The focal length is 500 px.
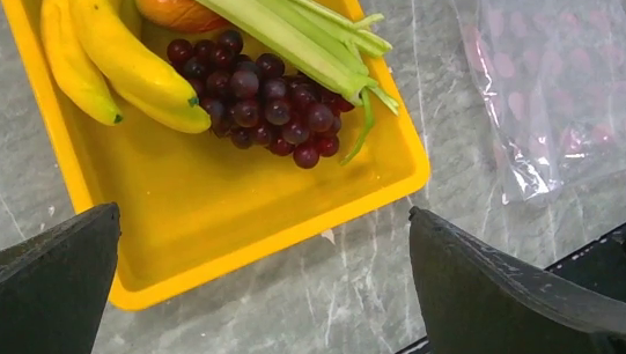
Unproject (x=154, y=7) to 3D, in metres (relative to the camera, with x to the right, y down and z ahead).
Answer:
(-0.118, -0.126, 0.359)

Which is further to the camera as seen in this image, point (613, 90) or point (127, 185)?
point (613, 90)

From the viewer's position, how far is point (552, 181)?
19.33 inches

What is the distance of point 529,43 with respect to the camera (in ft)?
1.68

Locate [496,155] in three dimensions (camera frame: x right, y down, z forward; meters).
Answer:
(0.173, -0.021, 0.480)

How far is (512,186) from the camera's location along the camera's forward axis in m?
0.48

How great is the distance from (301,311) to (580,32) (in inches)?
16.24

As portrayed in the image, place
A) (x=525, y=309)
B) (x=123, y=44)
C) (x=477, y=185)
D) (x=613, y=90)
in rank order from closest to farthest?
(x=525, y=309) → (x=123, y=44) → (x=477, y=185) → (x=613, y=90)

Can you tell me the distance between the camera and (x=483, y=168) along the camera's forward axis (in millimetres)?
473

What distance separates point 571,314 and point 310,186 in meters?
0.35

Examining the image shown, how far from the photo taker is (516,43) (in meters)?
0.51

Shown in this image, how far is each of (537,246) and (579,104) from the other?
0.16 m

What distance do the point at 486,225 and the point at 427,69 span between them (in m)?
0.15

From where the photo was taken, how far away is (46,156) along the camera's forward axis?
364 millimetres

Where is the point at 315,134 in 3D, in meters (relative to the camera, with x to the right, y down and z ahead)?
(0.001, -0.032, 0.375)

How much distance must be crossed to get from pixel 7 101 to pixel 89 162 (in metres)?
0.08

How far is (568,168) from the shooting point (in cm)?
50.1

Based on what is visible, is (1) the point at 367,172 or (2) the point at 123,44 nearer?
(2) the point at 123,44

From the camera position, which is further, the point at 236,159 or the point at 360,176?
the point at 360,176

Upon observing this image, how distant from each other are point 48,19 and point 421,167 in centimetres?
29.0

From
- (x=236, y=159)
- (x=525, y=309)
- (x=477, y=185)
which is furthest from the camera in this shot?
(x=477, y=185)

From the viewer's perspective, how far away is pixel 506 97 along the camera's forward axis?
0.49 metres

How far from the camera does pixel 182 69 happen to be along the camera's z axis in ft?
1.21
